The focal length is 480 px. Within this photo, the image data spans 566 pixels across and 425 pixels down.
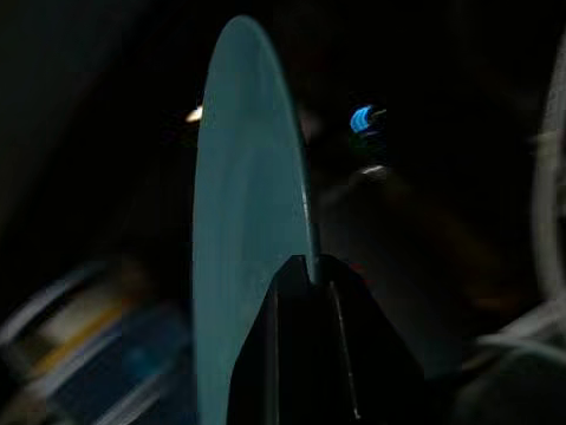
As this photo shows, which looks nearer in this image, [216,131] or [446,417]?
[216,131]

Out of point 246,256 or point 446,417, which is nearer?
point 246,256

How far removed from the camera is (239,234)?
0.669ft

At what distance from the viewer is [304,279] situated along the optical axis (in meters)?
0.094

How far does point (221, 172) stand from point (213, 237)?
35mm

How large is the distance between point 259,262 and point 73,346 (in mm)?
598

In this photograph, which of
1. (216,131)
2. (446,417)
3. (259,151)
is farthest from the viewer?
(446,417)

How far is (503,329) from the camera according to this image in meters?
0.544

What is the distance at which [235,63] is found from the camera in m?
0.182

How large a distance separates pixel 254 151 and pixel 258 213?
2.3 cm

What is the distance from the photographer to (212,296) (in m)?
0.237

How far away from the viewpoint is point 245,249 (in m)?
0.195

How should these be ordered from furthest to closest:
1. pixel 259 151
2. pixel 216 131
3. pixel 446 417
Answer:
pixel 446 417, pixel 216 131, pixel 259 151

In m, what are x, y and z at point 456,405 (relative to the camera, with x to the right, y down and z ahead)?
(0.189, 0.211, 0.529)

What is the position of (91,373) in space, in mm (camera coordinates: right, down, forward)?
(-276, 231, 684)

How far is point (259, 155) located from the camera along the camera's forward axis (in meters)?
0.176

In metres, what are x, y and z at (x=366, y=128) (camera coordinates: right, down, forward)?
(0.111, -0.114, 0.637)

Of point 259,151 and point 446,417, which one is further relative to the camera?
point 446,417

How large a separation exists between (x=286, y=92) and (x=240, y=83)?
7.1 cm

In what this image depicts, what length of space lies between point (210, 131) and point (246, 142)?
0.047 meters

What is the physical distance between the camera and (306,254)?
0.102 metres

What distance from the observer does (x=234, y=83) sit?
0.622 ft

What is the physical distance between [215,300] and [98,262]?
0.615 metres
